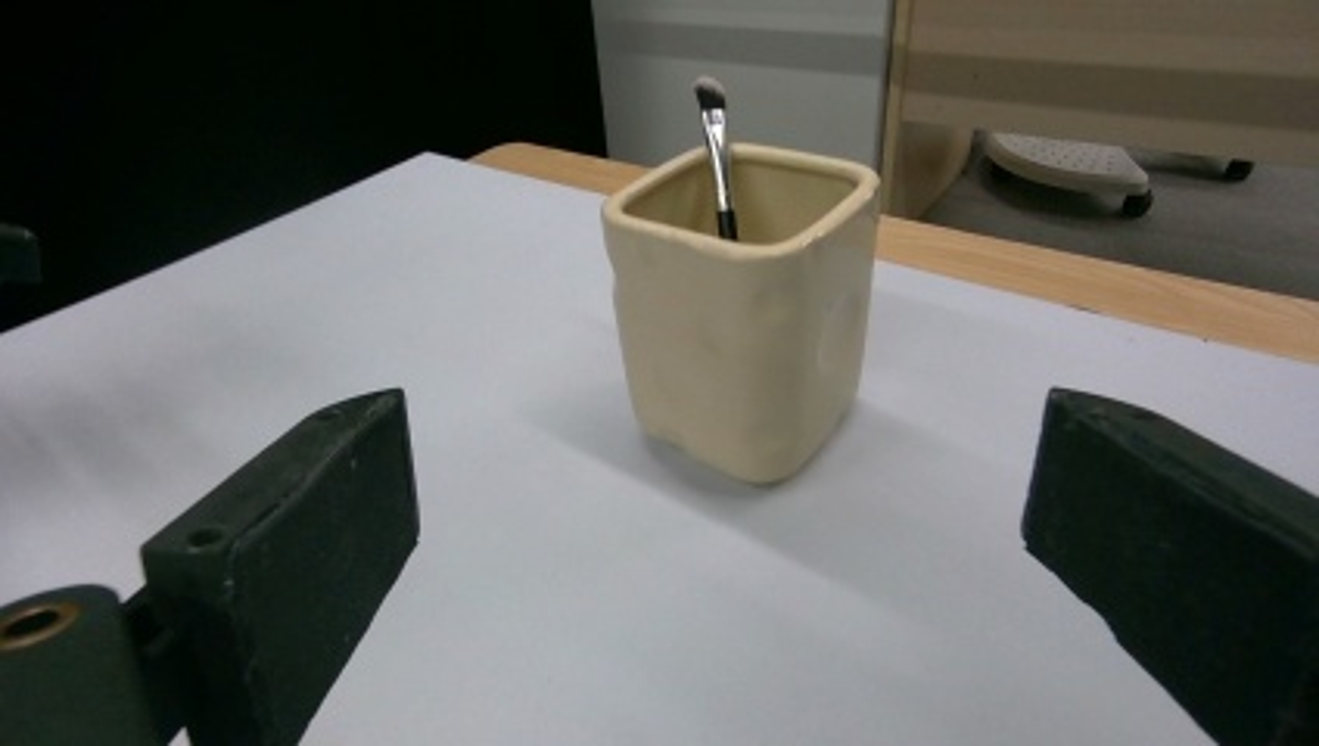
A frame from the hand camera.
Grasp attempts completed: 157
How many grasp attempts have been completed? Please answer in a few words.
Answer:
157 grasp attempts
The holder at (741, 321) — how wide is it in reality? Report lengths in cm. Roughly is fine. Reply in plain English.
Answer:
Best guess: 10 cm.
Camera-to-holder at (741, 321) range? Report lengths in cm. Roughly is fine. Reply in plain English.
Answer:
Somewhere near 21 cm.
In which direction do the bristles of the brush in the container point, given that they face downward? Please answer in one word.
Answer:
Upward
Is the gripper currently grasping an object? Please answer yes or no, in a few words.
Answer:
No, it is not.
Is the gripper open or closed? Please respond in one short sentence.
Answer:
The gripper is open.
